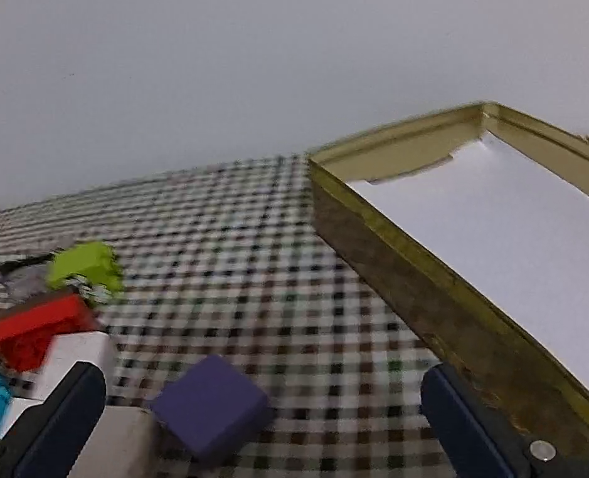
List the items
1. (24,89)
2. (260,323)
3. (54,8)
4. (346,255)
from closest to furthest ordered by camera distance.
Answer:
(260,323) < (346,255) < (54,8) < (24,89)

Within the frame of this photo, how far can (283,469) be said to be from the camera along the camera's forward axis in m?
0.134

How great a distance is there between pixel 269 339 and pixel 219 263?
7.4cm

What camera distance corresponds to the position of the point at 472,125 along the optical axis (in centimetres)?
29.7

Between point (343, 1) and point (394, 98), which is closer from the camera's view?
point (343, 1)

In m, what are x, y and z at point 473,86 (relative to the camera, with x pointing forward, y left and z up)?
(0.326, -0.176, 0.148)

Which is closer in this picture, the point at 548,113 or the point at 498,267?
the point at 498,267

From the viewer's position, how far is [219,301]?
0.217 m

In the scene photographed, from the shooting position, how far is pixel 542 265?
0.195 m

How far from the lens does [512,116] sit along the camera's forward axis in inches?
10.85

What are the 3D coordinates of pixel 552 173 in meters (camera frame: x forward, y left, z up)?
(0.261, -0.211, 0.055)

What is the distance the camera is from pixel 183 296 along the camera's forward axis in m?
0.224

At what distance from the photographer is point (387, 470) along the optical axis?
127mm

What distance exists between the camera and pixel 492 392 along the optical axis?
0.437 feet

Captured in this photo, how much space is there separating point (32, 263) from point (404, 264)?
0.231 meters

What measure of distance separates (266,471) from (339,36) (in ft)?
1.070

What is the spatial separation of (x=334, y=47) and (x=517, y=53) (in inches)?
7.22

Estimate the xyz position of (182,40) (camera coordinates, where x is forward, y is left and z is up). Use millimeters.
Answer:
(310, 98, 183)

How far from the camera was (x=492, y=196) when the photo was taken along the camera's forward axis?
25.6cm

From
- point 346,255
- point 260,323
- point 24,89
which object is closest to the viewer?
point 260,323

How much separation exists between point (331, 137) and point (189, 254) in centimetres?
18.7

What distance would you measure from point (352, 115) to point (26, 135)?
0.366 meters

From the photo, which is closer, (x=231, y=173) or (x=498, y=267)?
(x=498, y=267)
